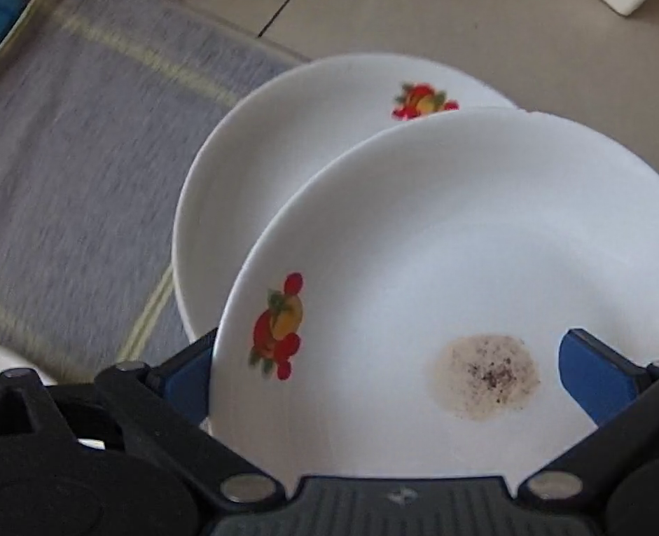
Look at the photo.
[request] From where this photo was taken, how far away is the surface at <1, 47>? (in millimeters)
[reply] 215 mm
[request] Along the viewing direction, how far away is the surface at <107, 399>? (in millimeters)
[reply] 90 mm
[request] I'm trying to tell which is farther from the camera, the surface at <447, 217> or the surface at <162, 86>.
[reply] the surface at <162, 86>
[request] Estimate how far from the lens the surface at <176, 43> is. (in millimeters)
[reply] 245 mm
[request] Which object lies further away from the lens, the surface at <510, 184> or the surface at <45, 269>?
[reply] the surface at <45, 269>
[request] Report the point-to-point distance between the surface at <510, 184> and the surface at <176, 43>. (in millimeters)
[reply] 185 mm
